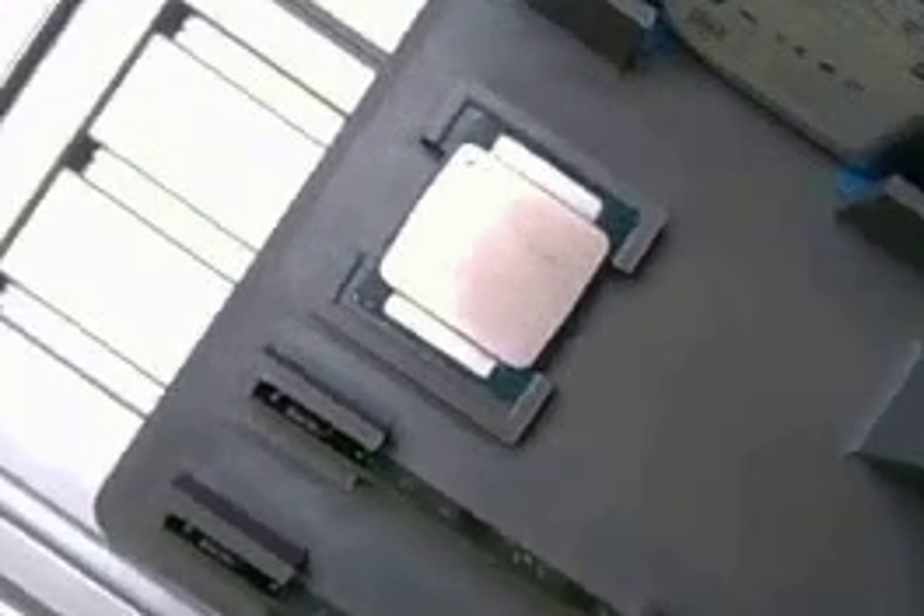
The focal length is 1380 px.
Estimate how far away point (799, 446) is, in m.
0.325
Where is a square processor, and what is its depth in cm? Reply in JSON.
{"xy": [498, 253], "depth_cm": 31.1}
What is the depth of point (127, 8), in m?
0.333
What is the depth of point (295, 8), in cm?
33.4
